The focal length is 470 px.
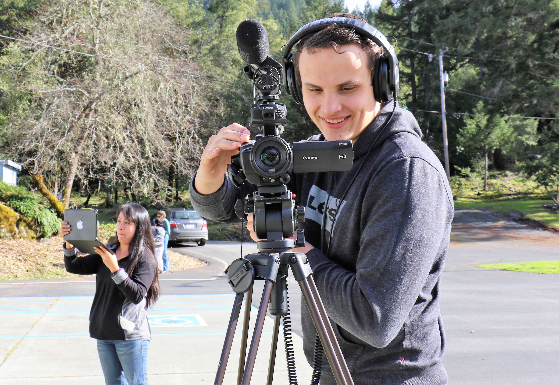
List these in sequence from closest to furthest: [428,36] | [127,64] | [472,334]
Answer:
[472,334] → [127,64] → [428,36]

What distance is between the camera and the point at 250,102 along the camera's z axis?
84.0 ft

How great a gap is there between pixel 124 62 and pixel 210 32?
1907 centimetres

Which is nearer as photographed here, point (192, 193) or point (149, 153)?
point (192, 193)

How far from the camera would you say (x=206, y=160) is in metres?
1.77

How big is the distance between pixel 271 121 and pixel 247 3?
1621 inches

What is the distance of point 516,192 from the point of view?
32344 mm

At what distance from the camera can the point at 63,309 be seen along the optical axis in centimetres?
795

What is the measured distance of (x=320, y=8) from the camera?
4212 centimetres

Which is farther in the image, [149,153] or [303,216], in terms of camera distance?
[149,153]

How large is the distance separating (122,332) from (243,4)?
38767 millimetres

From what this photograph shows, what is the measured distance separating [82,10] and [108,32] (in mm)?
1028

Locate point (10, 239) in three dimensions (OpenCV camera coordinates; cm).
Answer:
(-790, 138, 1370)

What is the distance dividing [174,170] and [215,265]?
7.42 metres

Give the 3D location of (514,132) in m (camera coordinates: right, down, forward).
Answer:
(14.19, -3.62, 28.22)

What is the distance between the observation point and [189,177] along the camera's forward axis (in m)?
22.8

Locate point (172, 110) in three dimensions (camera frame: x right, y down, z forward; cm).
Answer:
(-351, -268, 1532)

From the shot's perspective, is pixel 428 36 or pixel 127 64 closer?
pixel 127 64

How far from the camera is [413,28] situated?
42188mm

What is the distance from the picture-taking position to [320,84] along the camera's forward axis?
5.19 feet

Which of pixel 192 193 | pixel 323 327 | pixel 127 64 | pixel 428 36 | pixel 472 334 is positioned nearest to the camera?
pixel 323 327

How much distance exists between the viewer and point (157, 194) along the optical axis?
18.1 m

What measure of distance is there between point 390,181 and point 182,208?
19398 mm
